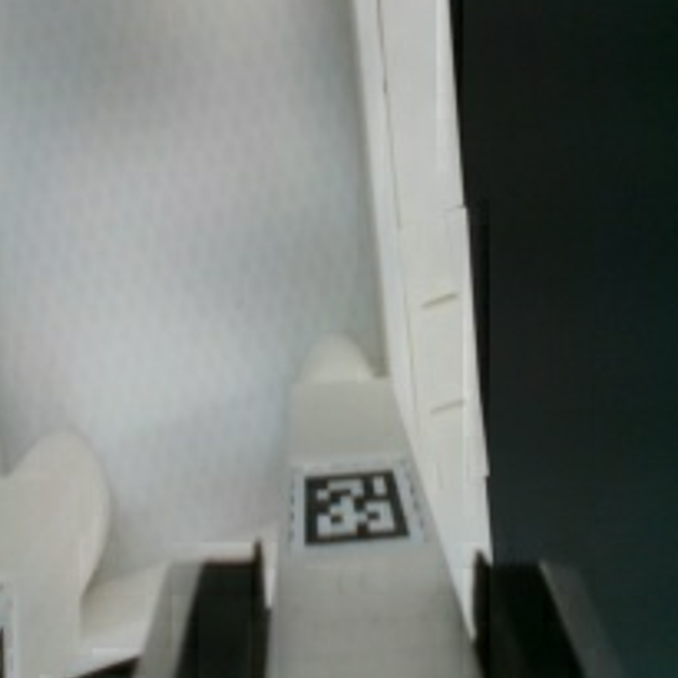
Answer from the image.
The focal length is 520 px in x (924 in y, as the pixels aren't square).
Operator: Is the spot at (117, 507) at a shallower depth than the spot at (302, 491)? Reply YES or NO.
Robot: NO.
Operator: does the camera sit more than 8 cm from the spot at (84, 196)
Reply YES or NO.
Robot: YES.
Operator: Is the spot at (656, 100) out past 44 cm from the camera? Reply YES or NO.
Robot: NO.
